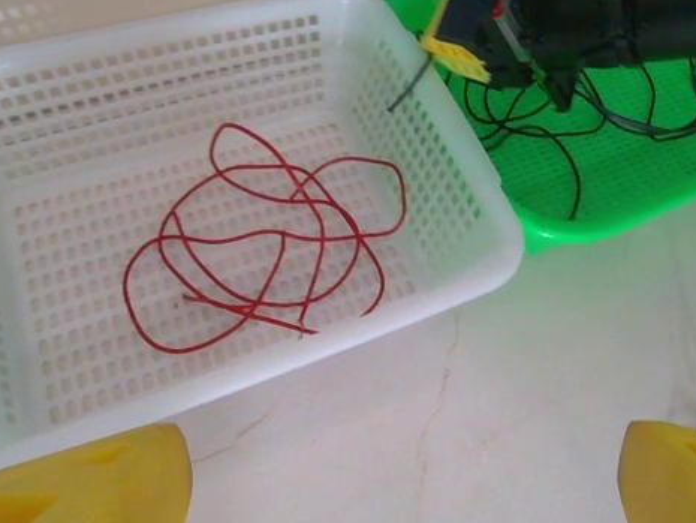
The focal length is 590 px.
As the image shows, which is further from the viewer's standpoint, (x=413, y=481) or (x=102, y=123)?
(x=102, y=123)

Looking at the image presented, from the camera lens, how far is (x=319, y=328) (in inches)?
16.49

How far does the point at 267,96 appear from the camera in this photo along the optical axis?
47.7 cm

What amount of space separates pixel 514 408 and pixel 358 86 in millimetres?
270

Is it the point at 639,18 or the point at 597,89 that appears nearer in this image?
the point at 639,18

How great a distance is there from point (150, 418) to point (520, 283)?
28.3 centimetres

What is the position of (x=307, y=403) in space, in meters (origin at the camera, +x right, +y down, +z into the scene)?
(-0.026, 0.095, 0.403)

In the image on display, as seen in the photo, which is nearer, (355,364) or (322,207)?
(355,364)

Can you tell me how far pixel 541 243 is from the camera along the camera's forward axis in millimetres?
422

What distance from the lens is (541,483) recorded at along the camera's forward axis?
1.268 ft

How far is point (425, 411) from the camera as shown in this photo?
404mm

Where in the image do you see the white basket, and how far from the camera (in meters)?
[5,370], 0.383 meters

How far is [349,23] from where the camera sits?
440mm

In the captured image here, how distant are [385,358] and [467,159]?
15.1 centimetres

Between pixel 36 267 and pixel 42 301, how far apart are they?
28 millimetres

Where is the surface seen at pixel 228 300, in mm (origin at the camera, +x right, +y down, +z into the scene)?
(-83, 27, 425)

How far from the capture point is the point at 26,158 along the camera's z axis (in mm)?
442

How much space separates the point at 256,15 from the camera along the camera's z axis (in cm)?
42.4
